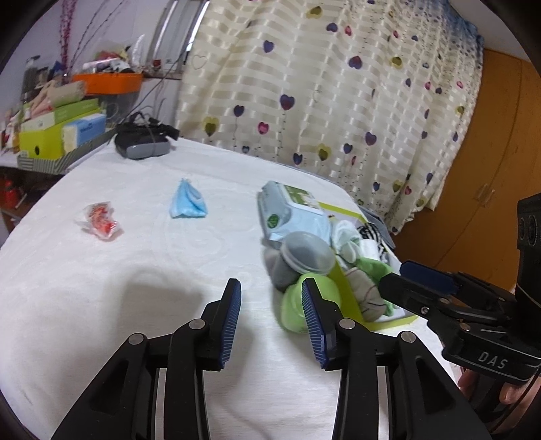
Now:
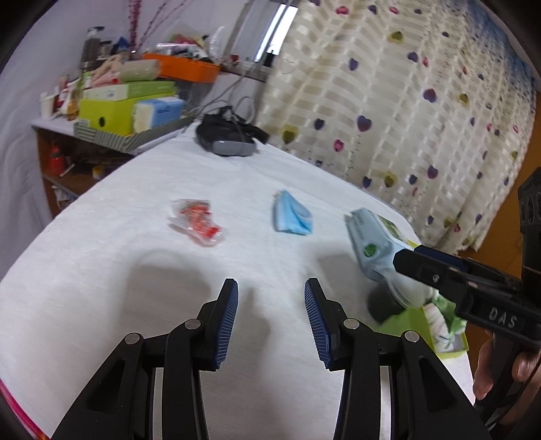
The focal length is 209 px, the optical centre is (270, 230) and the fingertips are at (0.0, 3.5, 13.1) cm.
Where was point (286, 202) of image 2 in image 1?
[182, 189]
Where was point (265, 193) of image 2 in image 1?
[170, 186]
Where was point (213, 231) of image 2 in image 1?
[109, 227]
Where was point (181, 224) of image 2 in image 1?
[87, 226]
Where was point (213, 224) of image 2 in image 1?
[110, 221]
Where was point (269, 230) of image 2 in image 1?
[166, 218]
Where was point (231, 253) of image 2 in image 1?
[128, 243]
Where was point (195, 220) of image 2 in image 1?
[96, 220]
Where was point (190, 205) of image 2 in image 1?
[94, 208]
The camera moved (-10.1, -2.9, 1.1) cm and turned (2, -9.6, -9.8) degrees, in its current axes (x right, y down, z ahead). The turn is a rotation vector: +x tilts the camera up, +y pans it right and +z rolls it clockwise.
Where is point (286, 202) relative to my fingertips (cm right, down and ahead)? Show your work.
Match in image 1: (182, 189)
Lens distortion: too large to triangulate
Depth by eye ≈ 32.0 cm
Right of the camera ≈ 2.6 cm
Down from the camera ≈ -4.3 cm
From the fingertips = (right, down, depth) - fingertips = (2.6, -4.3, 32.0) - (0.0, 3.5, 13.1) = (2.6, -7.8, 18.9) cm
Between the fingers? no
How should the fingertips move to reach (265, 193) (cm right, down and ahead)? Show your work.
Match in image 1: (170, 186)
Lens distortion: too large to triangulate
Depth by eye ≈ 37.5 cm
Right of the camera = (x - centre x) * depth / focal length = (265 - 270) * 37.5 / 209 = -0.9 cm
Down from the camera = (y - centre y) * depth / focal length = (193 - 230) * 37.5 / 209 = -6.6 cm
From the fingertips = (right, down, depth) - fingertips = (-0.9, -6.6, 37.5) - (0.0, 3.5, 13.1) = (-0.9, -10.1, 24.4) cm
Between the fingers? no
